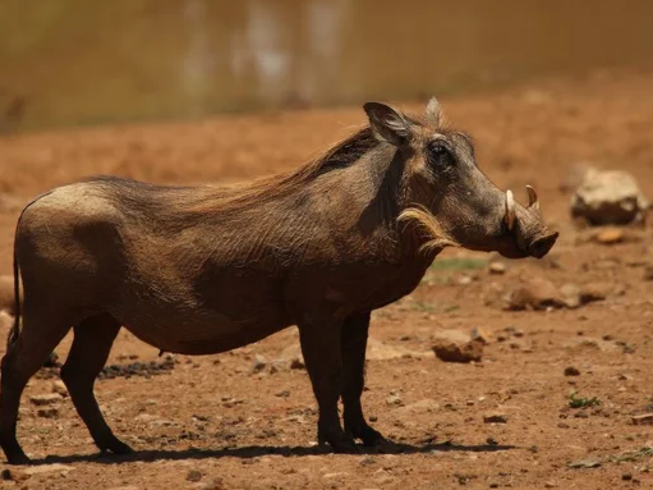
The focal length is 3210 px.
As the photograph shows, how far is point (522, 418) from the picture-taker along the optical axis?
17.4 m

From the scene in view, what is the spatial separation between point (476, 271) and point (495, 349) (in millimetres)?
5444

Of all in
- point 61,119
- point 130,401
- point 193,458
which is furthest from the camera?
point 61,119

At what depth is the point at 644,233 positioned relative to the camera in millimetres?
29794

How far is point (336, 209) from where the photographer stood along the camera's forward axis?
1606 cm

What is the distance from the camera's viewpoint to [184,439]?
1713 centimetres

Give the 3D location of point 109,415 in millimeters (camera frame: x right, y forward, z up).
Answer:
(-1246, 18408, -975)

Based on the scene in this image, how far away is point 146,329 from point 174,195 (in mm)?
830

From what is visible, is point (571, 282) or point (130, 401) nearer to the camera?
point (130, 401)

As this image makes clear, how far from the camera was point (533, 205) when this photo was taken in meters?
16.1

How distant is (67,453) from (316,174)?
196 centimetres

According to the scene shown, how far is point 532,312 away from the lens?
78.7ft

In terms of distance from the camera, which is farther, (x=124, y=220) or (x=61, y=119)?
(x=61, y=119)

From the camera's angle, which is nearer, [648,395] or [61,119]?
[648,395]

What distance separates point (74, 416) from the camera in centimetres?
1844

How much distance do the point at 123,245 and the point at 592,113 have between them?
3040 centimetres

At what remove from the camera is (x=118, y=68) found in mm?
53532

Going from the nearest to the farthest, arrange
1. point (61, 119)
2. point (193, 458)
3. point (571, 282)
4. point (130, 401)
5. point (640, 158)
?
1. point (193, 458)
2. point (130, 401)
3. point (571, 282)
4. point (640, 158)
5. point (61, 119)

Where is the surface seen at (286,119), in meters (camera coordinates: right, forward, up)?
(-0.57, 46.47, 1.81)

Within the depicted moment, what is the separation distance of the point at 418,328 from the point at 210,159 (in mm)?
18300

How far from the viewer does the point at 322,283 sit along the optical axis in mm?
15844

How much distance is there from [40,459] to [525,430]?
8.41 ft

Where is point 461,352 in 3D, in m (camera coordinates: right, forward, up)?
(0.87, 20.52, -0.69)
